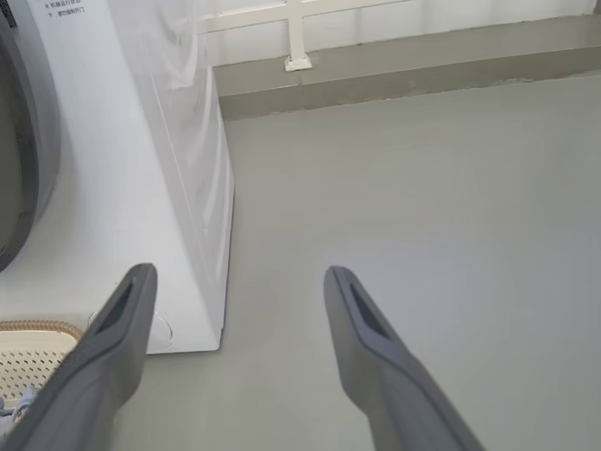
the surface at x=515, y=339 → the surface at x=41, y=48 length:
23 inches
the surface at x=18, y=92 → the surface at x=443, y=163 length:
29 inches
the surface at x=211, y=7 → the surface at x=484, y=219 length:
31 inches
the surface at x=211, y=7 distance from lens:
39 inches
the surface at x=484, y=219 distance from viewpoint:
28 inches
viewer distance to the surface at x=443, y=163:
33 inches
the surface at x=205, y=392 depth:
20 inches
